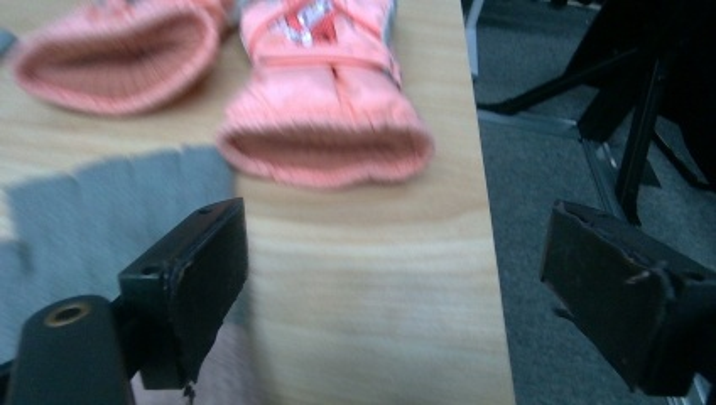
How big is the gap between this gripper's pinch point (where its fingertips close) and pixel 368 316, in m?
0.06

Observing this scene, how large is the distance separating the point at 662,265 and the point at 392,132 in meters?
0.12

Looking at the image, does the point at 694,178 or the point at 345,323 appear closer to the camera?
the point at 345,323

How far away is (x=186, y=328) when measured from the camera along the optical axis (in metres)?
0.07

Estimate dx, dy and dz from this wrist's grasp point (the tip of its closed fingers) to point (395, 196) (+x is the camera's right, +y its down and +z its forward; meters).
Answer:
(0.011, -0.009, 0.079)

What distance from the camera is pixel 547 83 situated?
1135mm

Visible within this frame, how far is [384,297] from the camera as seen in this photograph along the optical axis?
15.7cm

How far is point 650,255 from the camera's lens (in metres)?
0.07

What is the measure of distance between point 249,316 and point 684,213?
134.5cm

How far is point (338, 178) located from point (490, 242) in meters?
0.08

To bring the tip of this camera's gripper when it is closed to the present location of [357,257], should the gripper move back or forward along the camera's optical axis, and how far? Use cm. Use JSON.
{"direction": "forward", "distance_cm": 5.5}

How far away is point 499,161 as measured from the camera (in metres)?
1.11

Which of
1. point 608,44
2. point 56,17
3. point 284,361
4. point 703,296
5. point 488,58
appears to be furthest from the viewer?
point 488,58

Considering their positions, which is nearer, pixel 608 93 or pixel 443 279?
pixel 443 279

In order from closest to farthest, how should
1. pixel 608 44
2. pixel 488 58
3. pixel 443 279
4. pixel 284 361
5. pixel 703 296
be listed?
pixel 703 296 → pixel 284 361 → pixel 443 279 → pixel 608 44 → pixel 488 58

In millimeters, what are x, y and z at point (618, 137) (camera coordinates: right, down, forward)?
(893, -221, 1244)

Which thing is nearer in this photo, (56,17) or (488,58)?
(56,17)

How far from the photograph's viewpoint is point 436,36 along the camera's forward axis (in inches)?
11.95

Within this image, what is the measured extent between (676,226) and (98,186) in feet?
4.34

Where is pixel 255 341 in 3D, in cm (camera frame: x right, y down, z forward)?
(-3.9, 5.3, 14.0)

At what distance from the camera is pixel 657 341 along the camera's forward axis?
61 millimetres

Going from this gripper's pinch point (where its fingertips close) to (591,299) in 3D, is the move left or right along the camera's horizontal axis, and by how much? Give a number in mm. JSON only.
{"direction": "right", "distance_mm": 40}

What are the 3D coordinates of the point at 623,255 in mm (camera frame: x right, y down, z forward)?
(49, 10, 68)

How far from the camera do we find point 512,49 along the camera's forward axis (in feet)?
5.04

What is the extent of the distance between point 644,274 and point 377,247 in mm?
116

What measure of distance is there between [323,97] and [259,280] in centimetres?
8.4

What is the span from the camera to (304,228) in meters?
0.17
